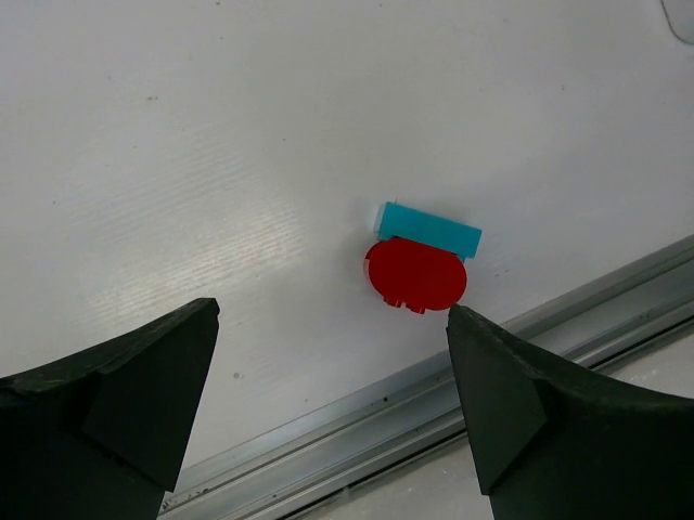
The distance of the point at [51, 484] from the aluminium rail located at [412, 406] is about 27 cm.
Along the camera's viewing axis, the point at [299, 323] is 29 cm out.
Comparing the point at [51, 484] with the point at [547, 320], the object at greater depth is the point at [547, 320].
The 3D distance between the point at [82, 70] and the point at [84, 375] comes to 28 cm.
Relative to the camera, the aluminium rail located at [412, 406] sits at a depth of 31 cm.
